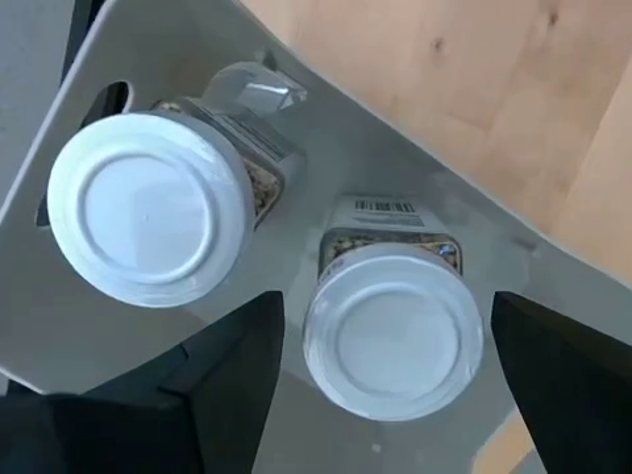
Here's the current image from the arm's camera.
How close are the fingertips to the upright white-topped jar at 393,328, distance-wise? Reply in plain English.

Looks like 0.5 inches.

